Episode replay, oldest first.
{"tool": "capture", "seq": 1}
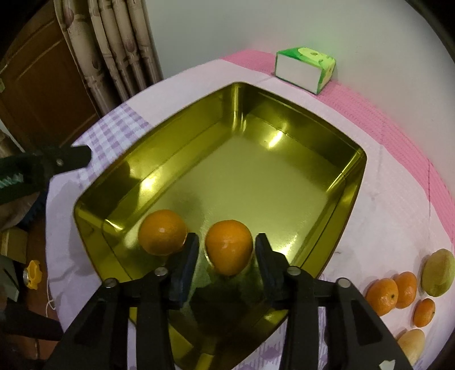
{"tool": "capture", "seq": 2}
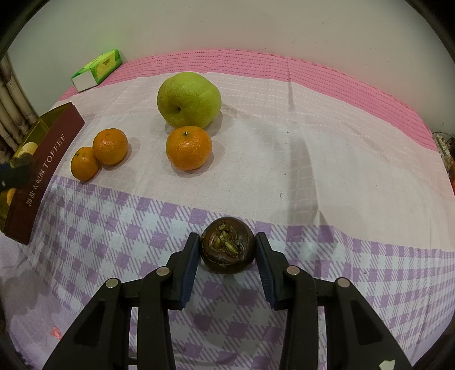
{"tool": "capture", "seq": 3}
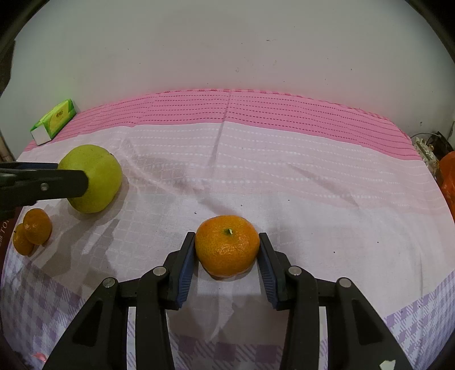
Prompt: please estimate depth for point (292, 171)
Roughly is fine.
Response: Roughly 7in

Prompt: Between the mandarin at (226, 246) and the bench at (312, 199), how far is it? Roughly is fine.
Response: Roughly 4in

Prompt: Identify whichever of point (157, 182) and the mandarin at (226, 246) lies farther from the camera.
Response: Point (157, 182)

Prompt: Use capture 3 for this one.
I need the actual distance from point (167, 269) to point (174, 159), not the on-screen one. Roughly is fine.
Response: Roughly 5in

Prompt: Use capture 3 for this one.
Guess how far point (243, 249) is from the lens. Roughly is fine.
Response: Roughly 4in

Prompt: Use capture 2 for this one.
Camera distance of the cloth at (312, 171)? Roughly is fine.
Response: Roughly 6in

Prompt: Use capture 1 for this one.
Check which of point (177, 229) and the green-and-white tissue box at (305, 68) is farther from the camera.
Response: The green-and-white tissue box at (305, 68)

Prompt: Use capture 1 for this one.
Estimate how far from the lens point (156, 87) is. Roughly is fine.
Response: Roughly 11in

